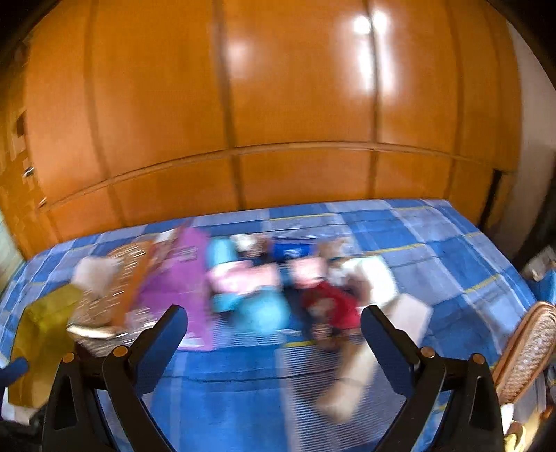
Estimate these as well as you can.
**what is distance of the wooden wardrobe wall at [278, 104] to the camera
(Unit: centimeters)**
42.7 centimeters

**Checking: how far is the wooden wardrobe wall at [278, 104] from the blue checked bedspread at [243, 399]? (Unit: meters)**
0.557 meters

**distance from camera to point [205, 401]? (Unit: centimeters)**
19.0 centimeters

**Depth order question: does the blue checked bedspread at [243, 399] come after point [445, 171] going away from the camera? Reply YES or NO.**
NO

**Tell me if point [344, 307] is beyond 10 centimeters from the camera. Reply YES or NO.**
YES

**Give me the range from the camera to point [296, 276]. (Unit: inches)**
12.3 inches

